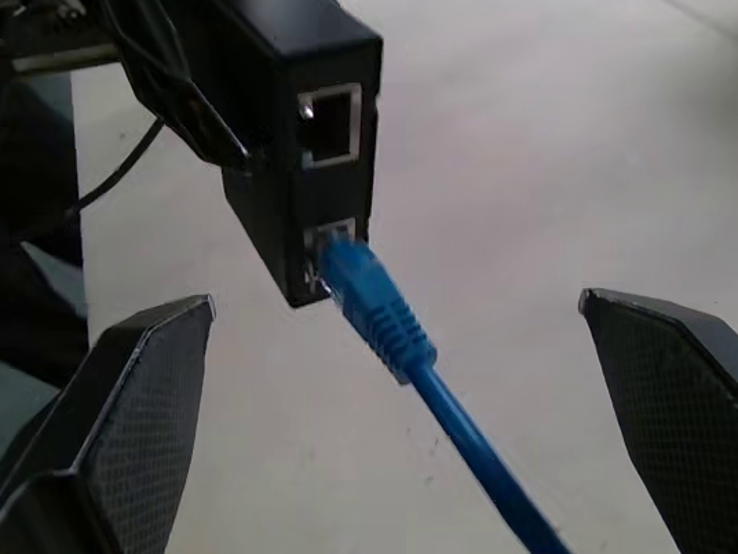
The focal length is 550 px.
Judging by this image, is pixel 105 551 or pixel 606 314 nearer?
pixel 105 551

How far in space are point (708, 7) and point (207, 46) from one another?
1.207 ft

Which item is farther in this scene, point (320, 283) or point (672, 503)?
point (320, 283)

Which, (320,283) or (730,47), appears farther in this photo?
(730,47)

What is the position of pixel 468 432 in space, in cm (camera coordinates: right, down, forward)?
(1.6, 2.5, 8.8)

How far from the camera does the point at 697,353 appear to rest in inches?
2.84

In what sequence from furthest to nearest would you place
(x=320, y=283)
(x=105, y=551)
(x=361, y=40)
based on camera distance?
(x=320, y=283), (x=361, y=40), (x=105, y=551)

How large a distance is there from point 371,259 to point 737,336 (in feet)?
0.205

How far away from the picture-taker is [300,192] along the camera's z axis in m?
0.105

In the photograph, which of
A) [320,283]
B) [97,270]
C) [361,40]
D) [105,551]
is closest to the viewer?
[105,551]

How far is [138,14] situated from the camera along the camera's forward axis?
0.104 meters

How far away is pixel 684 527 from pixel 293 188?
8.2 centimetres

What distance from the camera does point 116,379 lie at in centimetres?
6.6

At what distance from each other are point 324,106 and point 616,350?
65mm

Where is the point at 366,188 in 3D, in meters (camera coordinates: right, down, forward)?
(0.000, -0.018, 0.110)

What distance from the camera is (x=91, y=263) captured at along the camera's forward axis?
0.306m

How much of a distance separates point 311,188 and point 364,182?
0.011m

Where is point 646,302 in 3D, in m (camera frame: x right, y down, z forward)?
(0.045, 0.004, 0.089)

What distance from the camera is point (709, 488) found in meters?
0.069

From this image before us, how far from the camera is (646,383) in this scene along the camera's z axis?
83 mm

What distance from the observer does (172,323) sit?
82 mm

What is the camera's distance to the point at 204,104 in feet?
0.327
